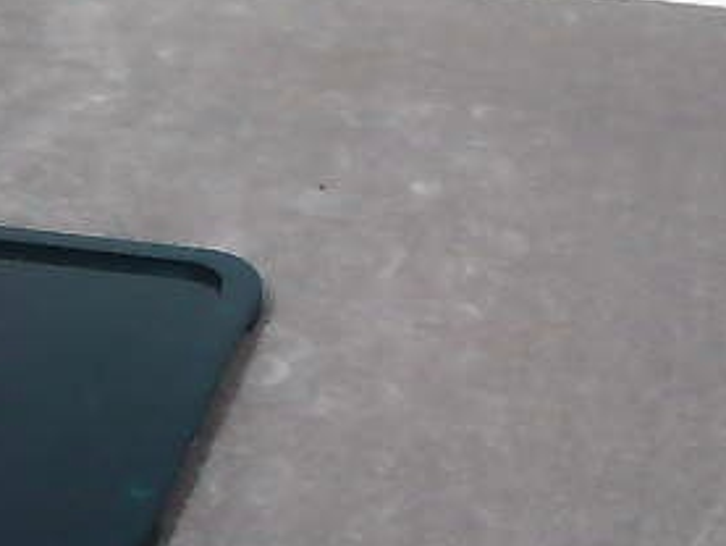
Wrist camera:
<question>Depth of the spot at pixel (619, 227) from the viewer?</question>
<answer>44.8 centimetres</answer>
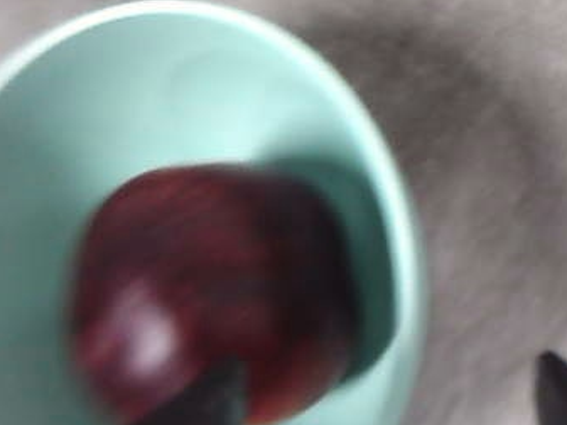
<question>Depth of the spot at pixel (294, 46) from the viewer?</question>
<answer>14.8 centimetres</answer>
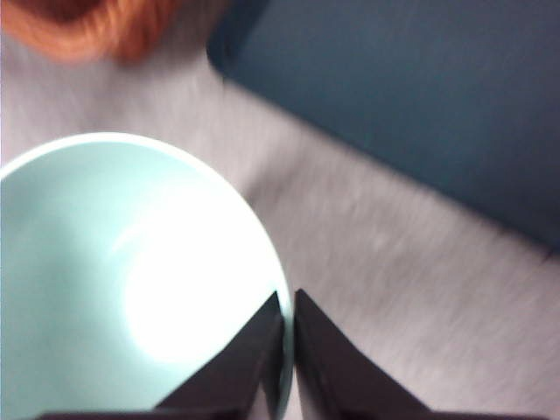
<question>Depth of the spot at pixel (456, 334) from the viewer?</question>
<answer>20.7 centimetres</answer>
